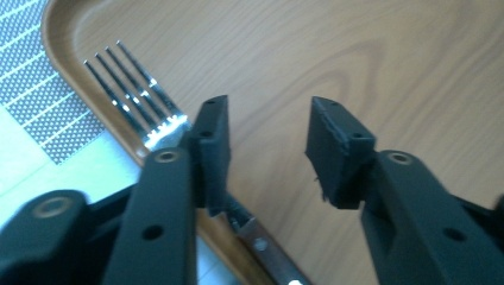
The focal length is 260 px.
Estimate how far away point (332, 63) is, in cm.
15.4
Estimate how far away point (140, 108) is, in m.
0.13
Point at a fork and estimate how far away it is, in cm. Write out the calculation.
Pixel: (169, 124)
Edges: (119, 111), (155, 82)
Size in pixels = √((155 - 119)² + (111 - 82)²) = 46 px
True size ≈ 2.3 cm
Distance from the camera = focal length · true size / size in pixels = 260 · 2.3 / 46 = 13.0 cm
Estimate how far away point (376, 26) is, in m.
0.16
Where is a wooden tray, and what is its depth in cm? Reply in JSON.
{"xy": [401, 58], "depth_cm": 16.3}
